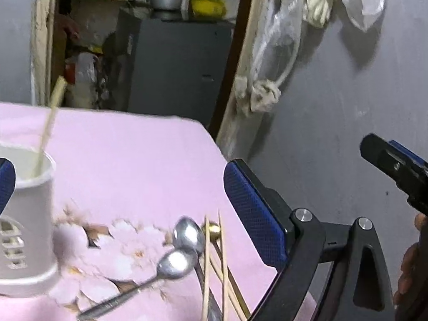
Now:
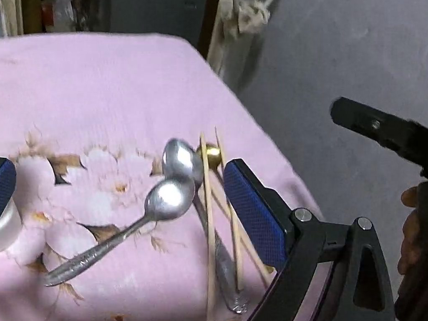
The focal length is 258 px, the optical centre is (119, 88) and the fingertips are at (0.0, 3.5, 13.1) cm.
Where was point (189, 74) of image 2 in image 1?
[202, 160]
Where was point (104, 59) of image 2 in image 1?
[131, 139]
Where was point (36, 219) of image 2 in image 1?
[72, 272]
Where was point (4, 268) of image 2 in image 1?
[44, 306]
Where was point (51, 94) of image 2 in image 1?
[85, 170]
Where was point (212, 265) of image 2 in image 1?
[205, 314]
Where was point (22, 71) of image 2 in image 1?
[60, 144]
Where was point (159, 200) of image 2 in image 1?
[168, 265]
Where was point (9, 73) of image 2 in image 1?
[48, 146]
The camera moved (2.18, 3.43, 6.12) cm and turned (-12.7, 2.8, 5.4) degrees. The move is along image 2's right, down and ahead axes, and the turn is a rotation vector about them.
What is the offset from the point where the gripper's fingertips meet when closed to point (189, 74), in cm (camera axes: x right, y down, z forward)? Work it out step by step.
In image 1: (202, 160)
Lens distortion: too large to triangulate
Estimated depth: about 37.2 cm
Right of the camera: about 10.4 cm
Down from the camera: about -2.0 cm
From the fingertips = (right, down, depth) - fingertips = (10.4, -2.0, 37.2) - (0.0, 3.5, 13.1) = (10.4, -5.5, 24.1) cm
If I closed now, would that point be between the fingertips? no
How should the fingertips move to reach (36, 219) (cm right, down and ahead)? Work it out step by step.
In image 1: (72, 272)
Lens distortion: too large to triangulate
Estimated depth: about 17.1 cm
Right of the camera: about -6.4 cm
Down from the camera: about 10.1 cm
From the fingertips = (right, down, depth) - fingertips = (-6.4, 10.1, 17.1) - (0.0, 3.5, 13.1) = (-6.4, 6.6, 4.0) cm
If I closed now, would that point be between the fingertips? no
